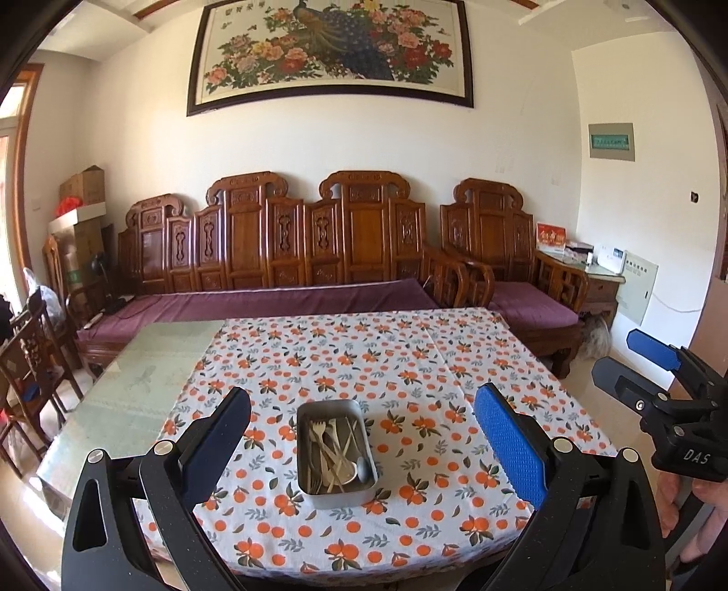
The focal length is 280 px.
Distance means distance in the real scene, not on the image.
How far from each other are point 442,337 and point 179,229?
1.64m

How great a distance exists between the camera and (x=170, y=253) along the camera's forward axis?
1459mm

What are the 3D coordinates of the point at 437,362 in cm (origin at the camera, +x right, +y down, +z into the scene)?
(19.8, 14.3, 72.7)

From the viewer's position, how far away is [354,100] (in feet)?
4.29

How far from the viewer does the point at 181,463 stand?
61mm

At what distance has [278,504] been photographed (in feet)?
1.17

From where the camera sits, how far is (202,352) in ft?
2.45

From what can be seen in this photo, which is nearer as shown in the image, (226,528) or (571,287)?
(226,528)

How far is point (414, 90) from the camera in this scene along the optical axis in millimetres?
1280

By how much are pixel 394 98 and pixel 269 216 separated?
3.390 feet

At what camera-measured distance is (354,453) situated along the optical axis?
464mm

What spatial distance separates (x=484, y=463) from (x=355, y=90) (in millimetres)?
1792

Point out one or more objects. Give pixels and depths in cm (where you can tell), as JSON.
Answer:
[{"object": "orange-patterned tablecloth", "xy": [409, 363], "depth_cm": 72.7}, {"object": "glass-topped table", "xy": [150, 363]}, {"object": "grey metal tray", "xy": [304, 454]}, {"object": "metal spoon", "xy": [364, 468], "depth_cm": 40.9}]

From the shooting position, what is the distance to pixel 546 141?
1.43 meters

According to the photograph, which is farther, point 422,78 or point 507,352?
point 422,78

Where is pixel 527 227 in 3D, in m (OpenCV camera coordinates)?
(1.115, -0.560, 1.614)

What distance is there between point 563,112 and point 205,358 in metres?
2.67

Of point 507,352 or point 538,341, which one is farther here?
point 538,341
